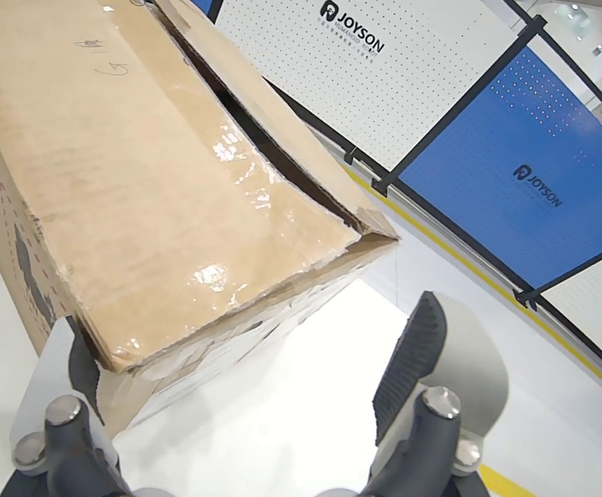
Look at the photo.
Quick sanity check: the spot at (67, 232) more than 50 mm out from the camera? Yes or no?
Yes.
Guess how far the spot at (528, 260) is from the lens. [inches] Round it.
100 in.
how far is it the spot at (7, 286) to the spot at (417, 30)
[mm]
2271 mm.
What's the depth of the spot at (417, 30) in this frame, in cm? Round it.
196 cm.
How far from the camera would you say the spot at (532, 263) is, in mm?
2558 mm.
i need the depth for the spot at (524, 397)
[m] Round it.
1.80 m.
